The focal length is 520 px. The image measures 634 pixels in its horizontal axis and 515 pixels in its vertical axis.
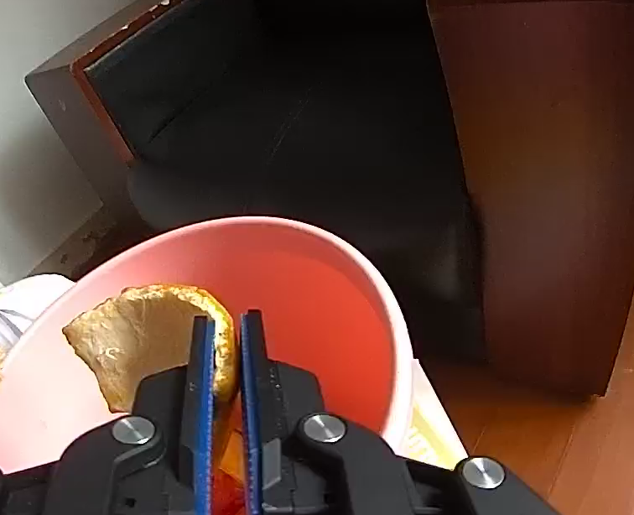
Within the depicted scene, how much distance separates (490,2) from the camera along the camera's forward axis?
12.75 inches

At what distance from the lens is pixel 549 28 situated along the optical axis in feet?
1.03

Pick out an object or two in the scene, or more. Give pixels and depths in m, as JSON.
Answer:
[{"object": "bin", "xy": [329, 304], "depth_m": 0.267}, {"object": "peel", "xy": [137, 339], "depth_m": 0.142}]

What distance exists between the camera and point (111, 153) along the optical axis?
77.3cm

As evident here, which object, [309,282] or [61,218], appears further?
[61,218]

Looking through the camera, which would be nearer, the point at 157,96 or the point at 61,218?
the point at 157,96

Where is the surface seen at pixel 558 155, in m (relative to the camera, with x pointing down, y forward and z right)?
(-0.077, 0.391, 0.203)

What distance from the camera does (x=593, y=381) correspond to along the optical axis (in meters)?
0.59

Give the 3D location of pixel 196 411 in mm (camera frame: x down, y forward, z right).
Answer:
(27, 84, -20)

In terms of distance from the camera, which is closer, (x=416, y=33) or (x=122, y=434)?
(x=122, y=434)

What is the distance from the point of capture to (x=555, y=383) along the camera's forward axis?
0.63 metres

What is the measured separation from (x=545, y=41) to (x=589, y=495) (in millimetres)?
528

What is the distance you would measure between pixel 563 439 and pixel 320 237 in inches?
21.52

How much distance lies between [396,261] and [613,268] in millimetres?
230

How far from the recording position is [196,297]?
0.430 feet

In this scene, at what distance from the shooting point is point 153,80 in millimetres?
780

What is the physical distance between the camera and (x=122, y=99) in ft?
2.42

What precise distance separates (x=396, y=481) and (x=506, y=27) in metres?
0.35
